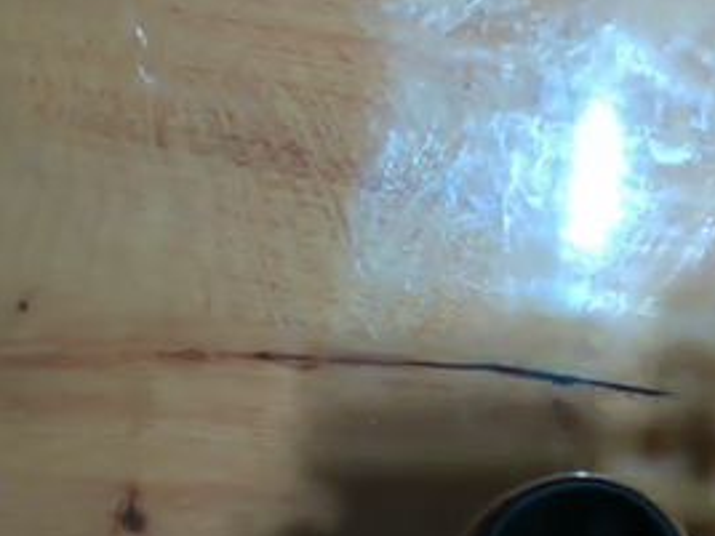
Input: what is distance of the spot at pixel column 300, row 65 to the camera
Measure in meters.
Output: 0.434
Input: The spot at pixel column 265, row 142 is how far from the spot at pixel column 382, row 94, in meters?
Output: 0.045
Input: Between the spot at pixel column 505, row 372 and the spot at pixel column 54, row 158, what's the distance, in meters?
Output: 0.181
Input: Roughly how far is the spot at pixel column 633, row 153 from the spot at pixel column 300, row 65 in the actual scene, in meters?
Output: 0.122
